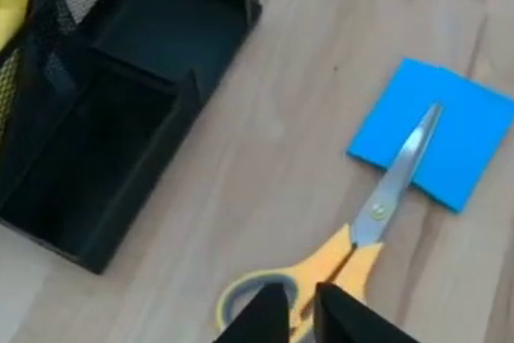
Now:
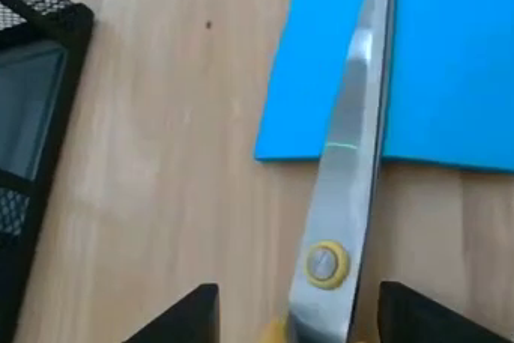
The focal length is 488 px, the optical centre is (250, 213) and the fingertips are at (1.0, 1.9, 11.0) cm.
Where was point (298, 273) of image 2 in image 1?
[364, 210]
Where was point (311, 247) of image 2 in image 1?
[373, 202]
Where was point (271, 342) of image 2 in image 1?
[346, 231]
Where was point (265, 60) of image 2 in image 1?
[364, 104]
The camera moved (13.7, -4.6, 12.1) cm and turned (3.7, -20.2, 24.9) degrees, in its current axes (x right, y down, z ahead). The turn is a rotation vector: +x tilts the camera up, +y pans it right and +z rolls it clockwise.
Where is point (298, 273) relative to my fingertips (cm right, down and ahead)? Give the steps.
Same point in image 1: (364, 210)
Lens distortion: small
Without the rotation = (364, 210) rotated by (-3.7, 20.2, -24.9) degrees = (557, 146)
Disparity in x = 557 - 298 = 259 px
Pixels from centre = 557 - 250 = 307 px
Depth = (focal length * move right - pixels from centre * move ahead) / disparity = (488 * 13.7 - 307 * 12.1) / 259 = (6685.6 - 3714.7) / 259 = 2970.9 / 259 = 11.5 cm
Right of the camera = (x - centre x) * depth / focal length = (298 - 250) * 11.5 / 488 = 1.1 cm
Down from the camera = (y - centre y) * depth / focal length = (273 - 213) * 11.5 / 488 = 1.4 cm
From the fingertips = (right, down, depth) - fingertips = (1.1, 1.4, 11.5) - (1.0, 1.9, 11.0) = (0.1, -0.5, 0.5) cm
Between the fingers? maybe
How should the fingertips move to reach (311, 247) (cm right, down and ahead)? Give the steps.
Same point in image 1: (373, 202)
Lens distortion: small
Without the rotation = (373, 202) rotated by (-3.7, 20.2, -24.9) degrees = (564, 133)
Disparity in x = 564 - 311 = 253 px
Pixels from centre = 564 - 250 = 314 px
Depth = (focal length * move right - pixels from centre * move ahead) / disparity = (488 * 13.7 - 314 * 12.1) / 253 = (6685.6 - 3799.4) / 253 = 2886.2 / 253 = 11.4 cm
Right of the camera = (x - centre x) * depth / focal length = (311 - 250) * 11.4 / 488 = 1.4 cm
Down from the camera = (y - centre y) * depth / focal length = (247 - 213) * 11.4 / 488 = 0.8 cm
From the fingertips = (right, down, depth) - fingertips = (1.4, 0.8, 11.4) - (1.0, 1.9, 11.0) = (0.4, -1.1, 0.4) cm
Between the fingers? maybe
